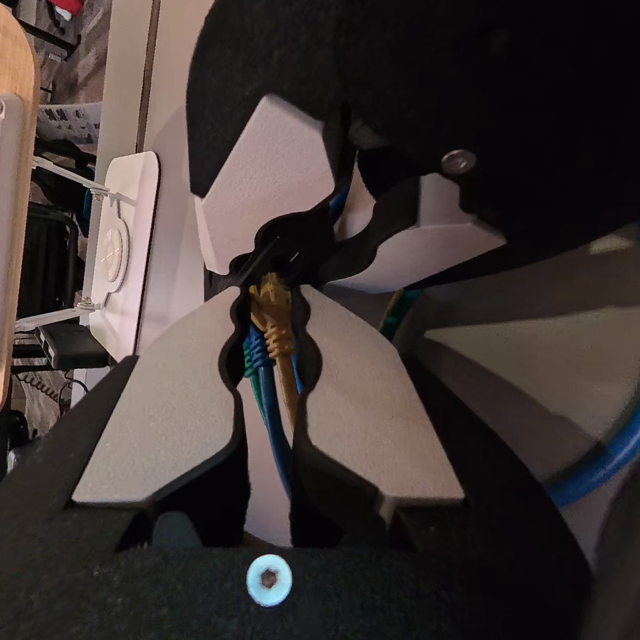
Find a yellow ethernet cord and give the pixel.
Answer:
(275,328)

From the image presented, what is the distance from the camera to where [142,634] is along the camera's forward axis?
1.65 inches

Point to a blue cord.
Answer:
(270, 396)

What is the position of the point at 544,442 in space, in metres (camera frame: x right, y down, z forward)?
(0.072, 0.040, 0.134)

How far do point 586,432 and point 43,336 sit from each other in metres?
0.527

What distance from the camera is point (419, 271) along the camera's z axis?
120mm

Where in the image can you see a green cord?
(248, 362)

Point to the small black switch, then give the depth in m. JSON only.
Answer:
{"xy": [278, 254], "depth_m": 0.125}

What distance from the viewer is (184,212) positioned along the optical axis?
1.018 feet

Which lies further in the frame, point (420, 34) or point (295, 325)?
point (295, 325)

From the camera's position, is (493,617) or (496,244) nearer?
(493,617)

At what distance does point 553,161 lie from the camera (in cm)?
7.1

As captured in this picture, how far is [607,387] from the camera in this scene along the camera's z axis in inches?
4.88

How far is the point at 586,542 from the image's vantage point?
0.125 meters

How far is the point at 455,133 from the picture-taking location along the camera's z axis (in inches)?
2.67

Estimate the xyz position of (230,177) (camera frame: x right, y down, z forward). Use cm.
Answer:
(-2.3, -3.5, 8.9)

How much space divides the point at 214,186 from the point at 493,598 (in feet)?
0.313

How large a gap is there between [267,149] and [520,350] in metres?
0.110

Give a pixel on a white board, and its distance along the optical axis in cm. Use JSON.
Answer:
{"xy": [125, 241], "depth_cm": 38.1}

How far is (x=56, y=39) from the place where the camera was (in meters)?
3.143

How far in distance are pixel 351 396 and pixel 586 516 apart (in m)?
0.095
